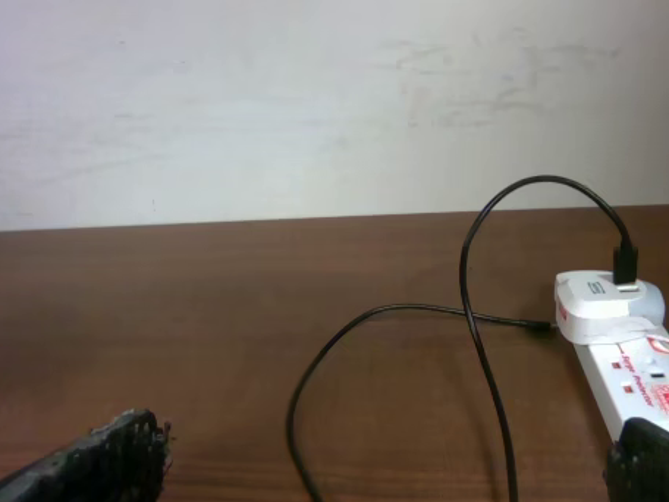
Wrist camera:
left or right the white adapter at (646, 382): right
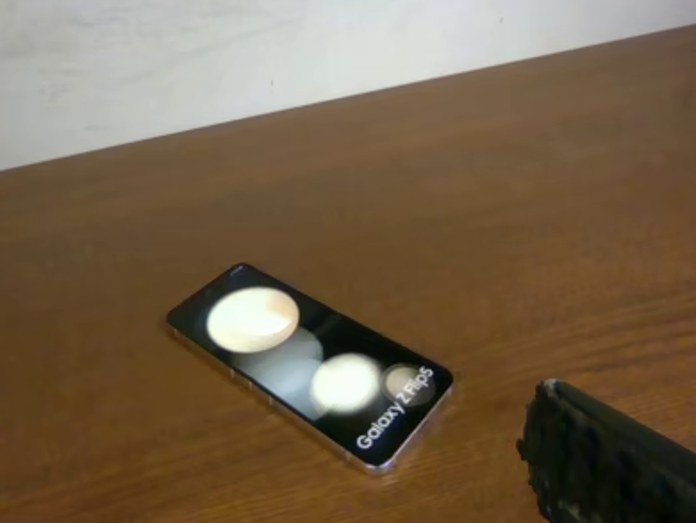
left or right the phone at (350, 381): right
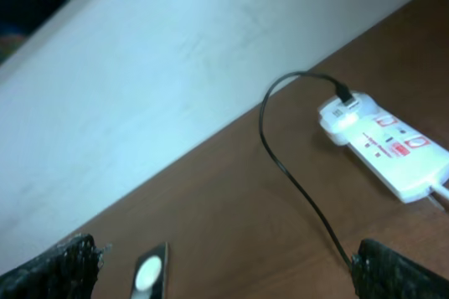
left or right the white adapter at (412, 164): right
